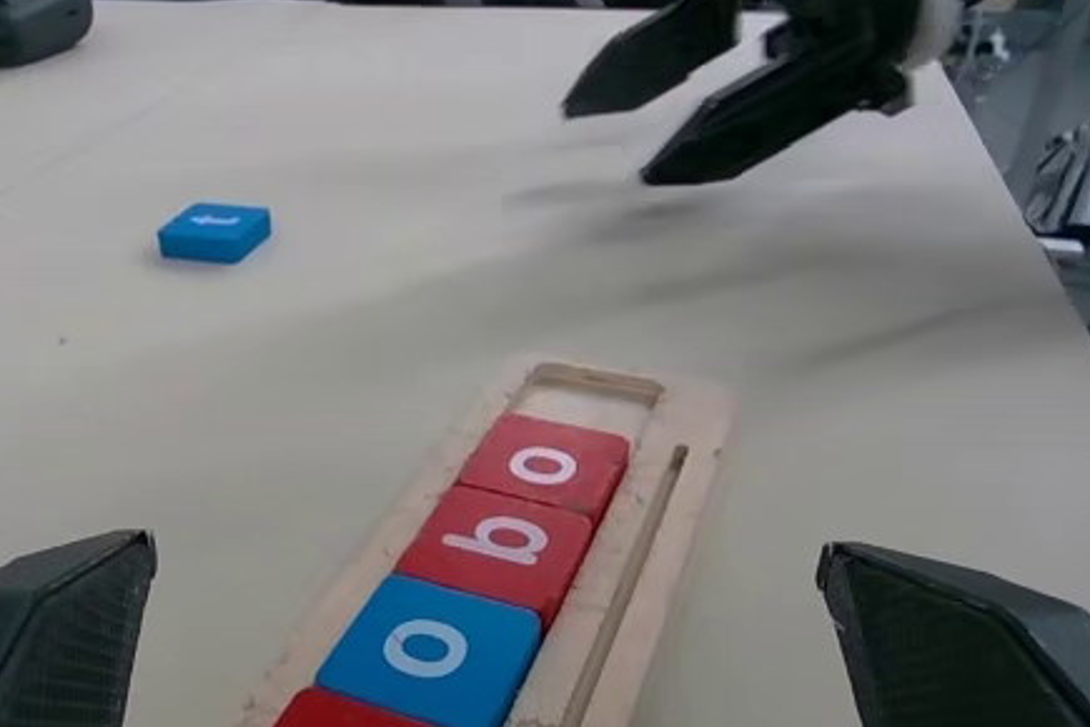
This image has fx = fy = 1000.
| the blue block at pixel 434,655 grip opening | 3.5 centimeters. |
